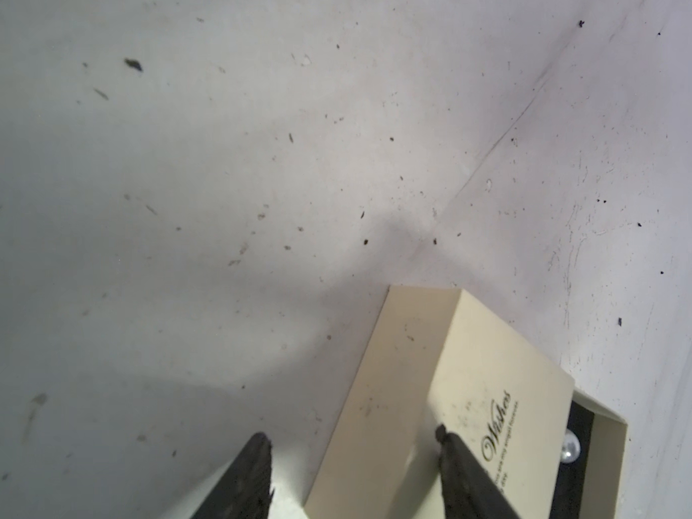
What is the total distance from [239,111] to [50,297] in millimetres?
66

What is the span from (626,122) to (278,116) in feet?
0.950

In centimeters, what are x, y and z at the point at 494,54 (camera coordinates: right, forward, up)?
(7.6, 17.0, 9.8)

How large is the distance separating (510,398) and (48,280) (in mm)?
136

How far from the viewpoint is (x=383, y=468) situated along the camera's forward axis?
0.095 metres

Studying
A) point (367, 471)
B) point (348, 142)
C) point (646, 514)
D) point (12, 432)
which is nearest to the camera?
point (12, 432)

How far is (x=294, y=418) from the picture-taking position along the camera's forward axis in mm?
112

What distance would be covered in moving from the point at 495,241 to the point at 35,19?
175 mm

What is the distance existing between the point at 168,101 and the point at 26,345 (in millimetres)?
65

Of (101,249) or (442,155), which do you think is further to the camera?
(442,155)

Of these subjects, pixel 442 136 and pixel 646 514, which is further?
pixel 646 514

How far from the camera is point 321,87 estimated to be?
4.65 inches

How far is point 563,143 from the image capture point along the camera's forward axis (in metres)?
0.205

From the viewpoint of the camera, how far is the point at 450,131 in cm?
15.1

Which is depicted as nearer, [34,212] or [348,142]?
[34,212]

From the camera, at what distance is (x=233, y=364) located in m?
0.102

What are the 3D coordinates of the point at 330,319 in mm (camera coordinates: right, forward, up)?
(-5, 119, -20)

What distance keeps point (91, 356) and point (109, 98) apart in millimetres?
60

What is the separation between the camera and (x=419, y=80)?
14.2 centimetres

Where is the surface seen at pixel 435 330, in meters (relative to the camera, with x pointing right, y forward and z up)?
(0.028, 0.104, -0.021)

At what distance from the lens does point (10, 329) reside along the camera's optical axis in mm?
78

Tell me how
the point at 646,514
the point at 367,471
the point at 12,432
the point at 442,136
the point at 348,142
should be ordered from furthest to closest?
the point at 646,514 → the point at 442,136 → the point at 348,142 → the point at 367,471 → the point at 12,432

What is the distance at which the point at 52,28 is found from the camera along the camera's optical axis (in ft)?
0.271
